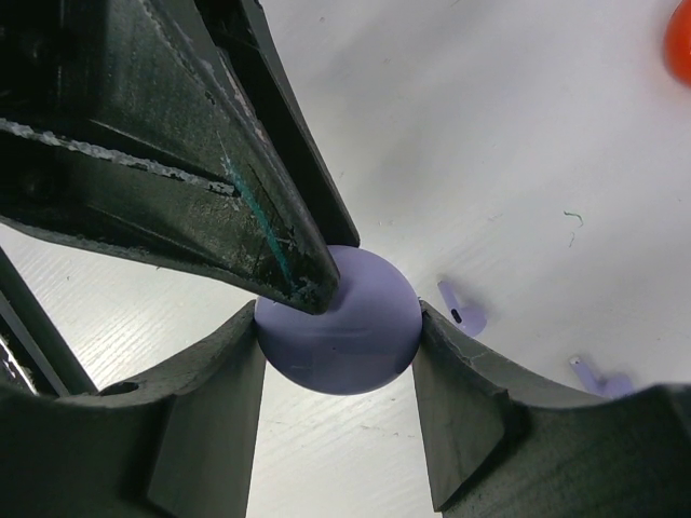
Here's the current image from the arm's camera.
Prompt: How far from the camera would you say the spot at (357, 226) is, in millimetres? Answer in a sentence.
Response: The depth of the spot at (357, 226) is 234 millimetres.

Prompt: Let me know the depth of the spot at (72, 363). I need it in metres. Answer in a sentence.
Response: From the lens, the spot at (72, 363) is about 0.29 metres away.

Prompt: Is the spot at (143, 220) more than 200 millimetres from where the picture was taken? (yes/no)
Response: No

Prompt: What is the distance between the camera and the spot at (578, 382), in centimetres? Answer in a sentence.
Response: The camera is separated from the spot at (578, 382) by 21 centimetres.

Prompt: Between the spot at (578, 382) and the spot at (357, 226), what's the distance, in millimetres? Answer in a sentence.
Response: The vector from the spot at (578, 382) to the spot at (357, 226) has a length of 141 millimetres.

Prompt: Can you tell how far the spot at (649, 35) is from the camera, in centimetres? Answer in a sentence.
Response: The spot at (649, 35) appears at a camera distance of 19 centimetres.

